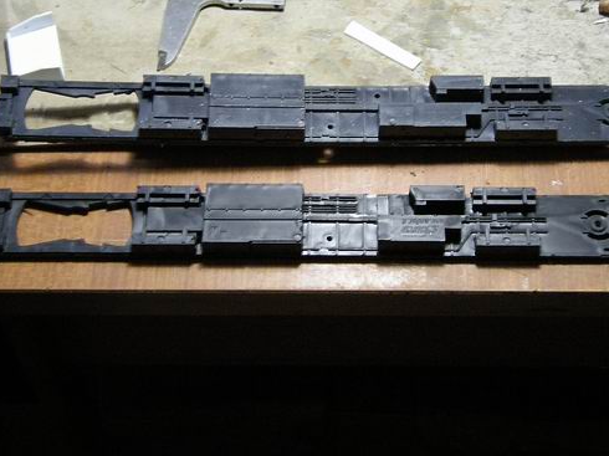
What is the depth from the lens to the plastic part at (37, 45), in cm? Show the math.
Edges: (46, 11), (46, 79)
Actual size across the line of sight ~ 2.8 cm
Size in pixels = 79 - 11 = 68 px
Focal length ~ 1400 px
Depth = focal length * actual size / size in pixels = 1400 * 2.8 / 68 = 57.6 cm
